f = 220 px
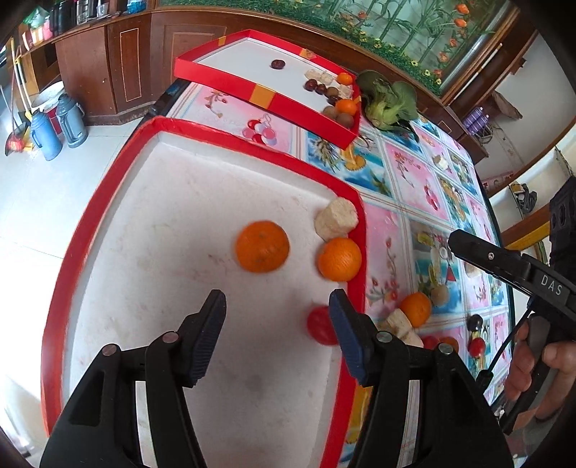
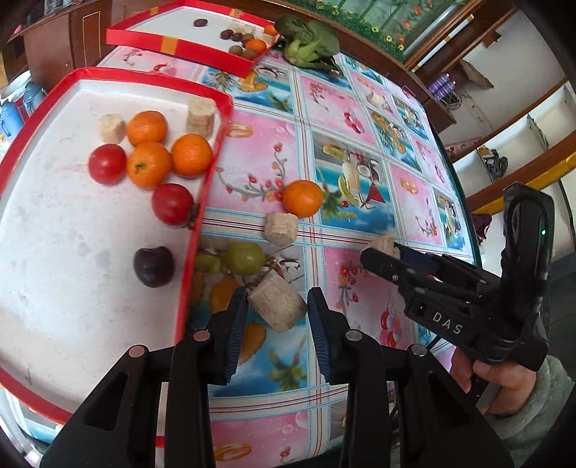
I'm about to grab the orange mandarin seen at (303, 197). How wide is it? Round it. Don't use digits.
Four centimetres

